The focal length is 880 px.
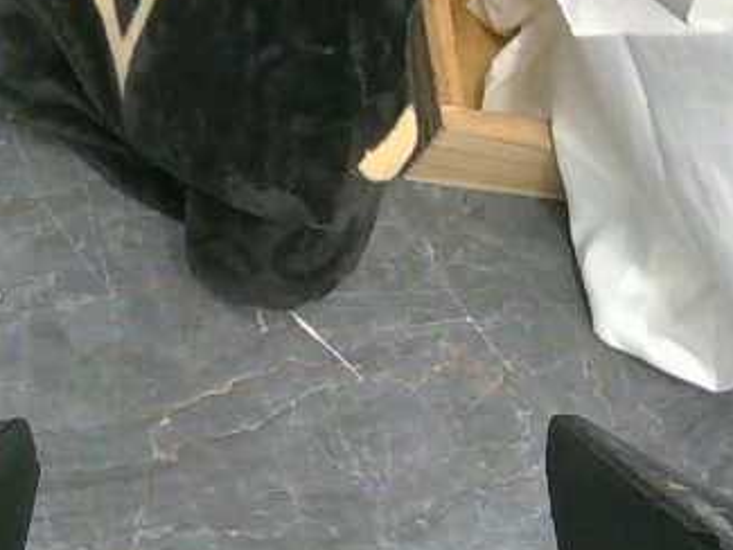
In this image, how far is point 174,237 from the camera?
1.422 feet

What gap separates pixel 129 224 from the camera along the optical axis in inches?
16.81

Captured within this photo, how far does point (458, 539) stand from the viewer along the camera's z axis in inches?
16.73

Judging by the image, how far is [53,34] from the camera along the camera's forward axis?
362mm

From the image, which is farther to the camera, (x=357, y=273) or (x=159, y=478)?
(x=357, y=273)

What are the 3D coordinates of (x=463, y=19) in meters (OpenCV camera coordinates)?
(0.059, -0.159, 0.564)

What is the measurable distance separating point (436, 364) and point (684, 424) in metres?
0.157

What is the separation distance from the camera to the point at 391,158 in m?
0.406

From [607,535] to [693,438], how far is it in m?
0.421

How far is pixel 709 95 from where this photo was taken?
1.233 feet

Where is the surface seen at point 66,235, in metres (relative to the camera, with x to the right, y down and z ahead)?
(-0.143, -0.019, 0.411)

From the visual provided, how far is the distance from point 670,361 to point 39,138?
35.8cm

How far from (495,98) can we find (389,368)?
0.561 ft

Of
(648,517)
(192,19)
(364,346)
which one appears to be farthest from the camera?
(364,346)

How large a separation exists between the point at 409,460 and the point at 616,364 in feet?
0.487

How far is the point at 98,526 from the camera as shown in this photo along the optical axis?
362 millimetres

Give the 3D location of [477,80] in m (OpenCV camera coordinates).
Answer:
(0.066, -0.117, 0.544)

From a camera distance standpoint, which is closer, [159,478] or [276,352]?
[159,478]

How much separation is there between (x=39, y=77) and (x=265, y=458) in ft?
0.649

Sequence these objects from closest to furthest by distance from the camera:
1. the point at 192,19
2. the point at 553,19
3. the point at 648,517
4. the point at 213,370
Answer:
the point at 648,517 < the point at 192,19 < the point at 213,370 < the point at 553,19

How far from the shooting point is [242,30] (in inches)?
13.91

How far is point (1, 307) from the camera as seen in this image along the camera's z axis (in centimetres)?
38.5

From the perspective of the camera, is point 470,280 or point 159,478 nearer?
point 159,478
